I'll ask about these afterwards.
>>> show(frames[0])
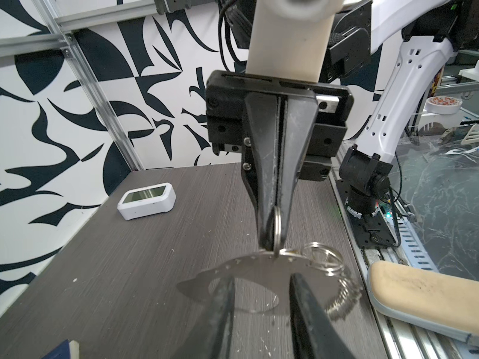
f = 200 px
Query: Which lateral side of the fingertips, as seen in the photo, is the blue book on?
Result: Left.
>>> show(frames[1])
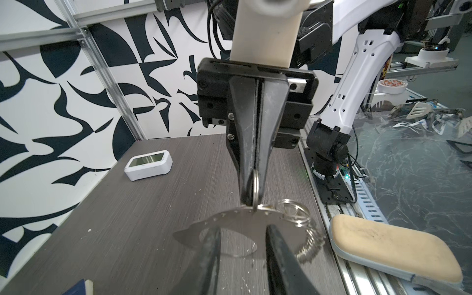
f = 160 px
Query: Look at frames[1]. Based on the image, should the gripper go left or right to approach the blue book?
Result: Left.
